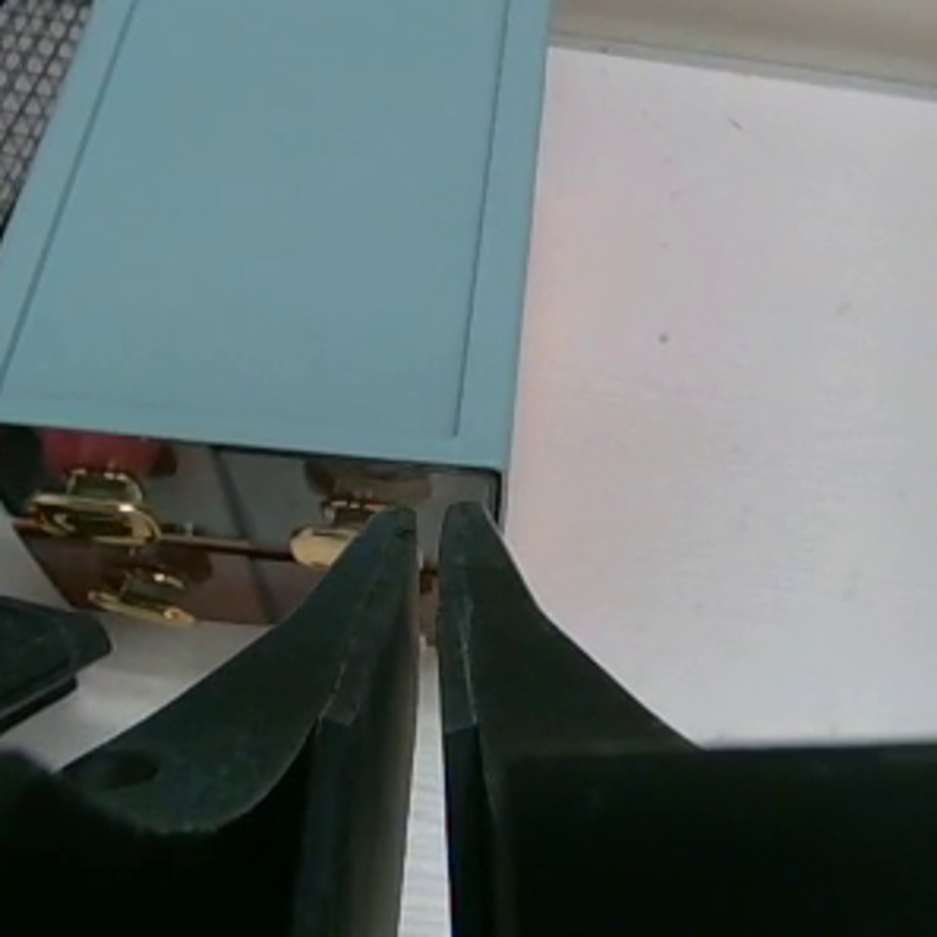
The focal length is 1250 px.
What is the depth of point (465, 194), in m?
0.395
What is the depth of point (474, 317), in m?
0.368
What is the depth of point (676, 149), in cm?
60.2
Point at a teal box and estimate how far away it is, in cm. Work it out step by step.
Pixel: (241, 342)
Edge pixels: (4, 241), (522, 290)
Span in the image = sqrt((522 - 4)^2 + (290 - 241)^2) = 520 px
True span: about 16.0 cm
Depth = focal length * true span / span in the image = 1250 * 16.0 / 520 = 38.5 cm
